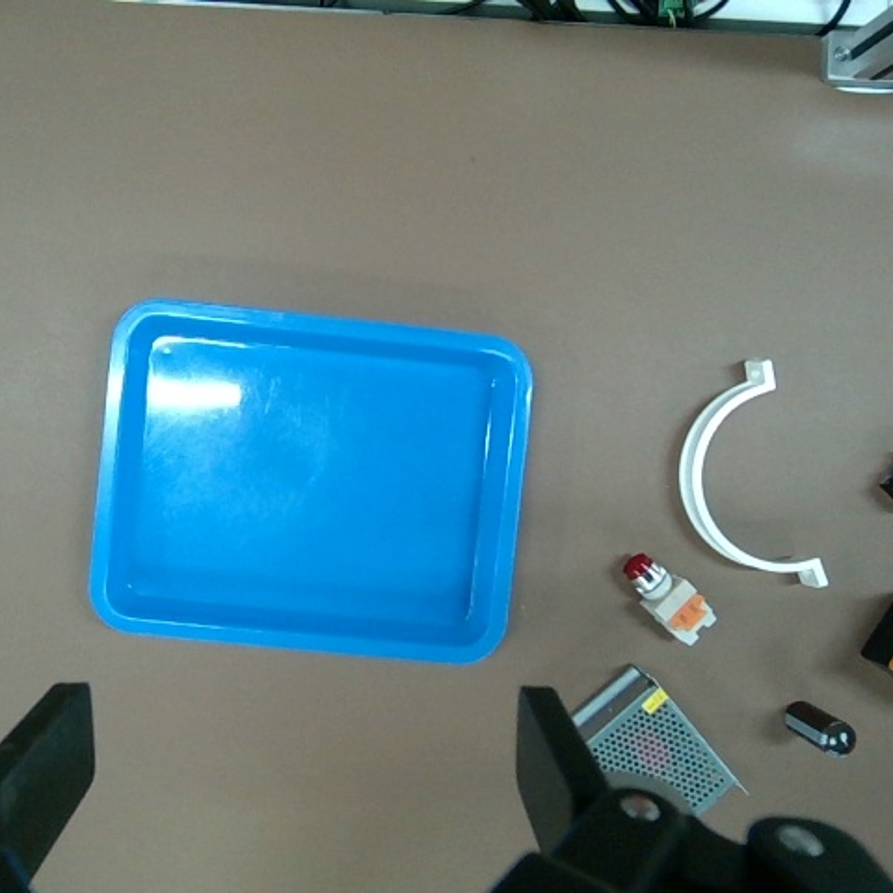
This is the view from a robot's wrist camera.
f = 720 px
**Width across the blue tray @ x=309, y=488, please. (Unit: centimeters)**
Looks like 33.2 cm.

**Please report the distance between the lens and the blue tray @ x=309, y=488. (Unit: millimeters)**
600 mm, roughly.

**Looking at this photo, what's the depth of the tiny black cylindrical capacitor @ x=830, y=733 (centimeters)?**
Its depth is about 57.8 cm.

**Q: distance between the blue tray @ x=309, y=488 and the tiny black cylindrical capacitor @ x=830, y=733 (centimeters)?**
About 46.7 cm.

